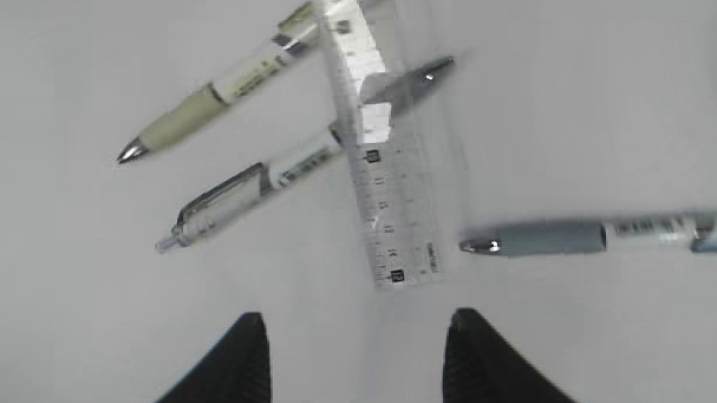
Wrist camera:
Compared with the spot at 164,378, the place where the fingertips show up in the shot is higher.
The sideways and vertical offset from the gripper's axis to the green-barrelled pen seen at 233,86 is 5 cm left and 2 cm up.
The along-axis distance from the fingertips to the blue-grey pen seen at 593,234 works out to 10 cm.
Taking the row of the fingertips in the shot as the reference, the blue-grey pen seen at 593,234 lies above it.
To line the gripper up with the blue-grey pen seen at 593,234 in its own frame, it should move 10 cm right and 3 cm down.
